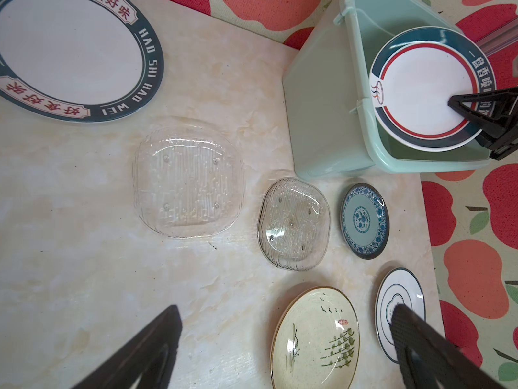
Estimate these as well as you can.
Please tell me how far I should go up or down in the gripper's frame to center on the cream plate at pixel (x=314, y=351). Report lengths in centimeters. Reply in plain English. Offset is 30.7 cm down.
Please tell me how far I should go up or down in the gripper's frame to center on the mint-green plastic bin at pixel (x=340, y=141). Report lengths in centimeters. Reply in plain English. Offset is 1.4 cm up.
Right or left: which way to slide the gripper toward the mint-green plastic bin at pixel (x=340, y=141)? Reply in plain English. Easy: right.
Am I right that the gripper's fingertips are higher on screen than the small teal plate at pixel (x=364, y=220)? No.
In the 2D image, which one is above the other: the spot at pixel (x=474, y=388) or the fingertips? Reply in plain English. The fingertips appear above the spot at pixel (x=474, y=388) in the 2D image.
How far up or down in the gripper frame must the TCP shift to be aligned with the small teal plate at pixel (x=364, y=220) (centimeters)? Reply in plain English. It's 18.5 cm down in the gripper's frame.
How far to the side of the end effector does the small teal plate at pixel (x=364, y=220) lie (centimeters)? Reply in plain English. From here, 17.6 cm to the right.
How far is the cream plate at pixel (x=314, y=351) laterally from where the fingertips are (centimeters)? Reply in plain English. Just about 4.9 cm to the right.
